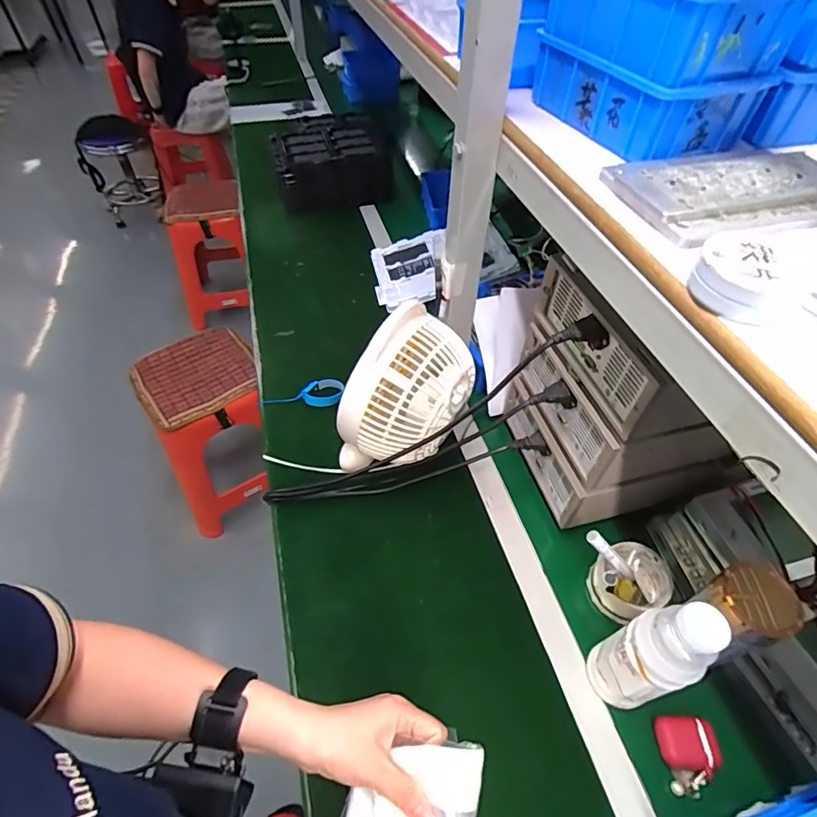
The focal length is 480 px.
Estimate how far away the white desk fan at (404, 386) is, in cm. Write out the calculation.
Edges: (453, 330), (339, 465)
Physical size ~ 24.1 cm
Size in pixels = sqrt((453 - 339)**2 + (465 - 330)**2) = 177 px
Distance from the camera = focal length * physical size / size in pixels = 480 * 24.1 / 177 = 65.4 cm
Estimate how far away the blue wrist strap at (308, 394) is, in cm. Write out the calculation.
Edges: (262, 402), (344, 389)
Physical size ~ 13.9 cm
Size in pixels = sqrt((344 - 262)**2 + (402 - 389)**2) = 83 px
Distance from the camera = focal length * physical size / size in pixels = 480 * 13.9 / 83 = 80.4 cm
